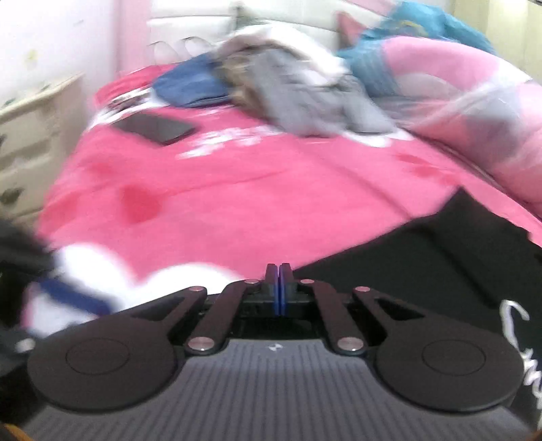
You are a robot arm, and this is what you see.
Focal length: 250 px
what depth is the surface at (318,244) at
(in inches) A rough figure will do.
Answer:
8
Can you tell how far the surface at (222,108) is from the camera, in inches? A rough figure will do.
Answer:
18
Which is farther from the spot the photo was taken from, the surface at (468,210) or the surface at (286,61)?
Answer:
surface at (286,61)
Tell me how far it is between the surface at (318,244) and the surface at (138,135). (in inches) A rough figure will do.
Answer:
12
